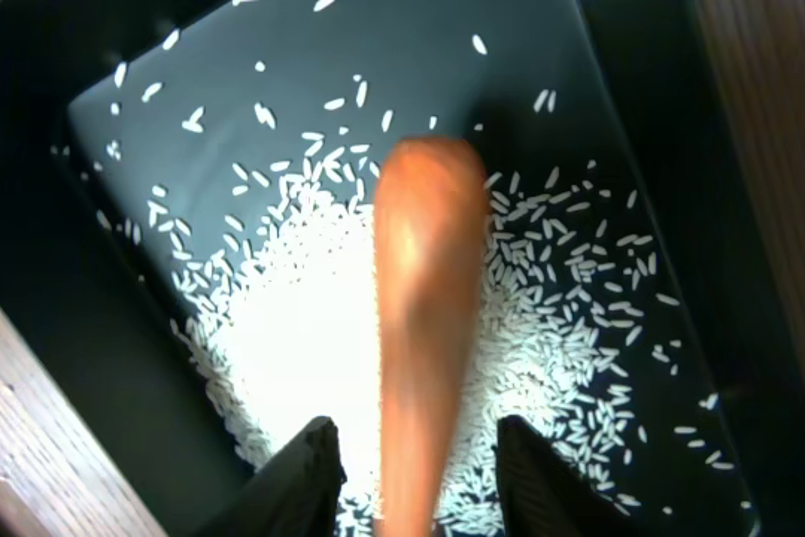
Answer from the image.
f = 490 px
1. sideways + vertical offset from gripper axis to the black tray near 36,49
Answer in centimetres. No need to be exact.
The in-plane displacement from the gripper axis to the black tray near 36,49 amounts to 10 centimetres to the left and 7 centimetres up.
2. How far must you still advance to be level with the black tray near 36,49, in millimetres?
Measured along the approach axis, the fingertips are short of the black tray near 36,49 by 75 millimetres.
